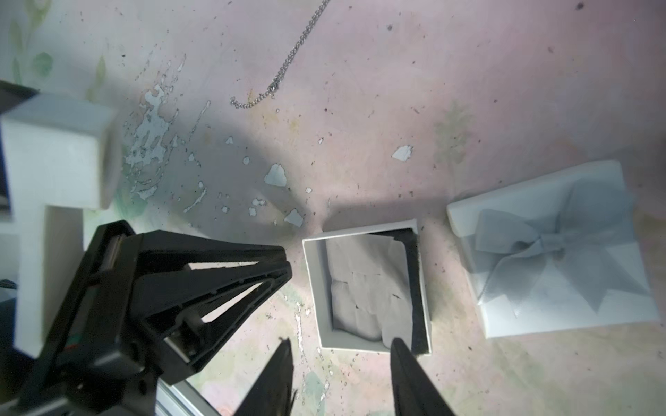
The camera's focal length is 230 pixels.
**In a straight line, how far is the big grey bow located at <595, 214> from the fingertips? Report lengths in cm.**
13.3

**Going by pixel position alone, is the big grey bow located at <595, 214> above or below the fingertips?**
above

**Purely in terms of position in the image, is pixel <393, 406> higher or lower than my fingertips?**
lower

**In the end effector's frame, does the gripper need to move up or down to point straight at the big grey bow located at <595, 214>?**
up

